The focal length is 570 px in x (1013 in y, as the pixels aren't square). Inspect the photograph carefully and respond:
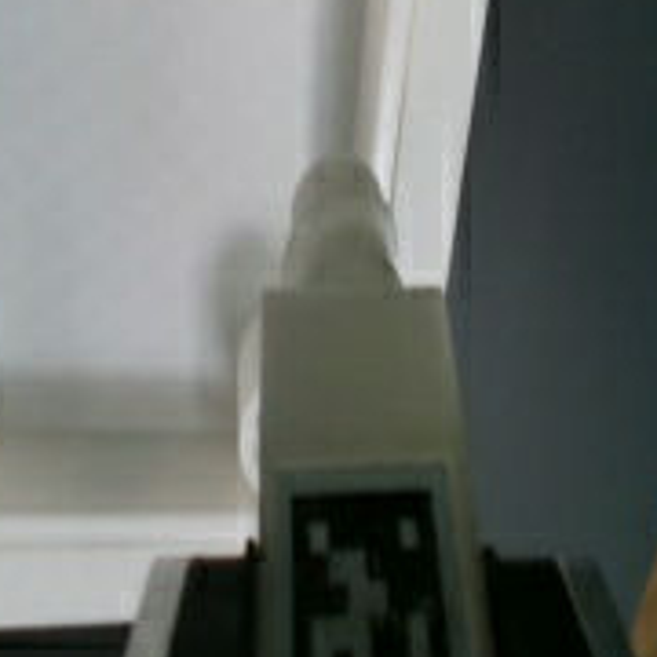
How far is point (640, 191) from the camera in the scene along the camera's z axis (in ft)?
0.713

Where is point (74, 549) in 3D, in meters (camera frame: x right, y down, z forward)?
(-0.083, 0.041, 0.191)

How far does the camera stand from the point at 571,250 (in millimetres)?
221

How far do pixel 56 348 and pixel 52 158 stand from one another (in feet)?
0.129

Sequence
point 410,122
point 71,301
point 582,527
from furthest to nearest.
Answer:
point 582,527
point 71,301
point 410,122

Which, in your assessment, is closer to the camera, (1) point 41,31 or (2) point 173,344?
(1) point 41,31

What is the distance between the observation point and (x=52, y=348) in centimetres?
19.5

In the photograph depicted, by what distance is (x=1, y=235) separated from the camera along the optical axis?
0.181 meters

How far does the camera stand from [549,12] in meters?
0.189

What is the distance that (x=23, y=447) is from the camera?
0.201 meters

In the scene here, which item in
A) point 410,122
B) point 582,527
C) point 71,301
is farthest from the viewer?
point 582,527

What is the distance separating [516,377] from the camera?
0.774 ft

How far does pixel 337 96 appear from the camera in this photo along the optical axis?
18.3 cm

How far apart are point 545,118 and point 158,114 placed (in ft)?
0.430

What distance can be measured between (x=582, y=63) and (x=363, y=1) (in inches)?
3.15

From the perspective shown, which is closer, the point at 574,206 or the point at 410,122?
the point at 410,122

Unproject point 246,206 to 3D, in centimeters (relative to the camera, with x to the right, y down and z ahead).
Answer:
(-2.7, -2.3, 19.0)

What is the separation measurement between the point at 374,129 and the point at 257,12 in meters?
0.041

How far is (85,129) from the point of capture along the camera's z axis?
0.174 m

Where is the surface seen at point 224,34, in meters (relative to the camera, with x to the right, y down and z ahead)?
(-0.031, -0.050, 0.172)

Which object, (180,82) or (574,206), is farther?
(574,206)
